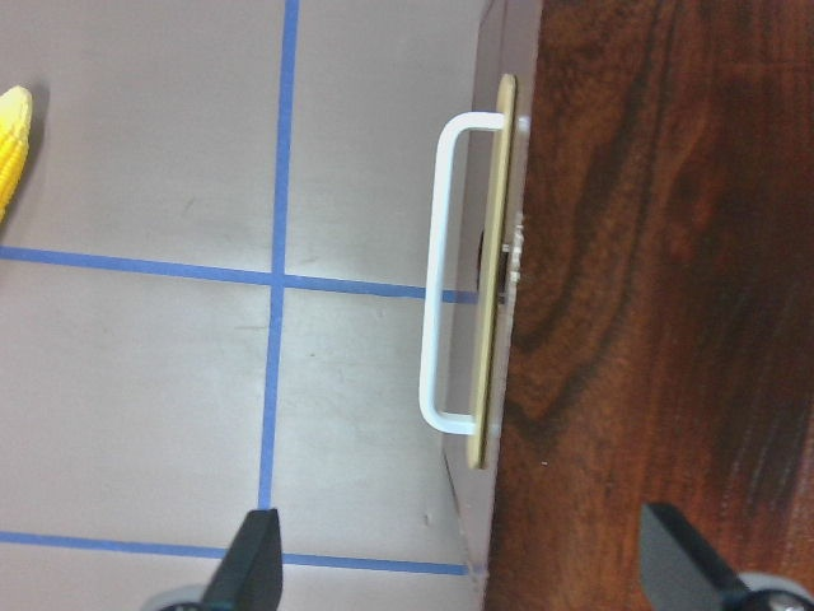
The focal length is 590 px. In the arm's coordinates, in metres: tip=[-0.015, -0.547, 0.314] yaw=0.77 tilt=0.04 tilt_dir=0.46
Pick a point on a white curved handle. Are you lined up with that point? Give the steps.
White curved handle: at (439, 274)
Spot straight below the gripper: (423, 377)
Gap right in the picture ≈ 0.009 m
Gap up in the picture ≈ 0.055 m
Picture right, in the arm's axes = (cos(yaw), sin(yaw)) = (cos(0.77), sin(0.77)) = (0.718, 0.696)
Picture up, in the arm's axes = (-sin(yaw), cos(yaw)) = (-0.696, 0.718)
Move = gap right × picture right + gap up × picture up = 0.009 × (0.718, 0.696) + 0.055 × (-0.696, 0.718) = (-0.032, 0.046) m
Target = tip + move = (-0.015, -0.547) + (-0.032, 0.046) = (-0.047, -0.501) m
Distance to move = √((-0.032)² + 0.046²) = 0.056 m
Lined up (within 0.02 m)? 0.056 ≥ 0.02, so no
